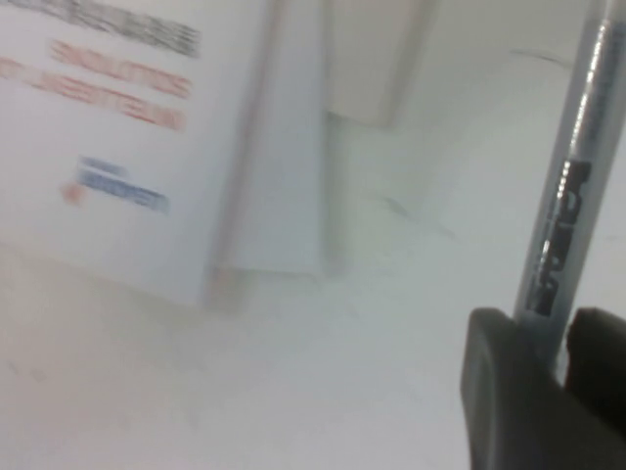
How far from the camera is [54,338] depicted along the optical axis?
272 millimetres

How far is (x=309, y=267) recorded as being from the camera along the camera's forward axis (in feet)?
0.780

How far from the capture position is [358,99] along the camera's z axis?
0.749ft

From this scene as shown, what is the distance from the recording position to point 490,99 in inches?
8.60

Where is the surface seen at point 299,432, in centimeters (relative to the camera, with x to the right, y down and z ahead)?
(-0.2, 7.8, 24.1)

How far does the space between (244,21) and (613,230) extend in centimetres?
16.2

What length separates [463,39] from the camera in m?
0.219

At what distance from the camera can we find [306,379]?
0.787ft

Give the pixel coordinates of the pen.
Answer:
(567, 187)

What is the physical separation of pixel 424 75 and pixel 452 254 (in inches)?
2.67

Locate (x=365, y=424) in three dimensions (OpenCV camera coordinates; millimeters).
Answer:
(24, 72, 235)

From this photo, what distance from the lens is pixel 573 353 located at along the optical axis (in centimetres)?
11.3

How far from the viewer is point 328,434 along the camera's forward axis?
238mm

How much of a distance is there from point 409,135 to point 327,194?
0.128 feet

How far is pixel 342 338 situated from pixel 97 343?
0.370ft
